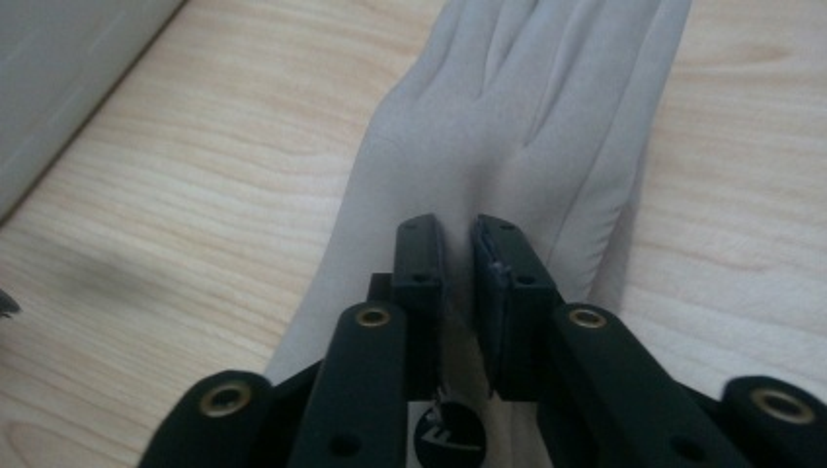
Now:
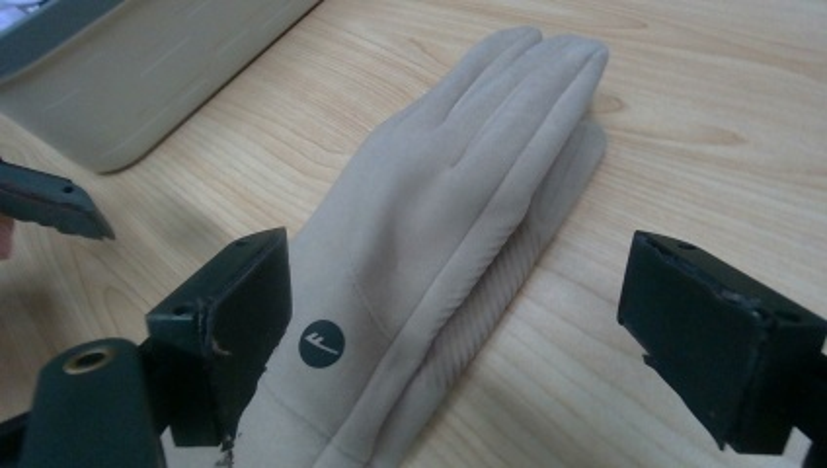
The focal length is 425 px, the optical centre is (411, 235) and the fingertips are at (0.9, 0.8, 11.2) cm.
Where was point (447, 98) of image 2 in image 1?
[476, 51]
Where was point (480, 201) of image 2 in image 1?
[575, 184]
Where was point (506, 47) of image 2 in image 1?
out of view
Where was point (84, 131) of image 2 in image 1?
out of view
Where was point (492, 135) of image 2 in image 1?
[577, 91]
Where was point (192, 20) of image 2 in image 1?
[35, 0]
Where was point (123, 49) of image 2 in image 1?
out of view
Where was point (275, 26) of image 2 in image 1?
[161, 5]
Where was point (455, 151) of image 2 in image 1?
[525, 120]
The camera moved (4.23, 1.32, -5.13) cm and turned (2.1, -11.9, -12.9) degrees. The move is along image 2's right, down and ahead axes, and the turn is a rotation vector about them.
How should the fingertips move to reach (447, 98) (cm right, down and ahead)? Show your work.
Match in image 1: (476, 51)
Lens distortion: small
With the camera's turn undone = (476, 51) rotated by (-2.1, 11.9, 12.9) degrees = (609, 88)
Disparity in x = 609 - 447 = 162 px
Pixels from centre = 609 - 411 = 198 px
Depth = (focal length * move right - pixels from centre * move ahead) / disparity = (425 * 4.23 - 198 * (-5.13)) / 162 = (1797.75 - (-1015.74)) / 162 = 2813.49 / 162 = 17.4 cm
Right of the camera = (x - centre x) * depth / focal length = (447 - 411) * 17.4 / 425 = 1.5 cm
Down from the camera = (y - centre y) * depth / focal length = (98 - 235) * 17.4 / 425 = -5.6 cm
Offset = (right, down, depth) - fingertips = (1.5, -5.6, 17.4) - (0.9, 0.8, 11.2) = (0.6, -6.4, 6.2) cm
Is that point where the fingertips would close? no
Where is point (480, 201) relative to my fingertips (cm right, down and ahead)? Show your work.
Match in image 1: (575, 184)
Lens distortion: small
With the camera's turn undone = (575, 184) rotated by (-2.1, 11.9, 12.9) degrees = (692, 247)
Disparity in x = 692 - 480 = 212 px
Pixels from centre = 692 - 411 = 281 px
Depth = (focal length * move right - pixels from centre * move ahead) / disparity = (425 * 4.23 - 281 * (-5.13)) / 212 = (1797.75 - (-1441.53)) / 212 = 3239.28 / 212 = 15.3 cm
Right of the camera = (x - centre x) * depth / focal length = (480 - 411) * 15.3 / 425 = 2.5 cm
Down from the camera = (y - centre y) * depth / focal length = (201 - 235) * 15.3 / 425 = -1.2 cm
Offset = (right, down, depth) - fingertips = (2.5, -1.2, 15.3) - (0.9, 0.8, 11.2) = (1.6, -2.0, 4.1) cm
Is that point where the fingertips would close? no
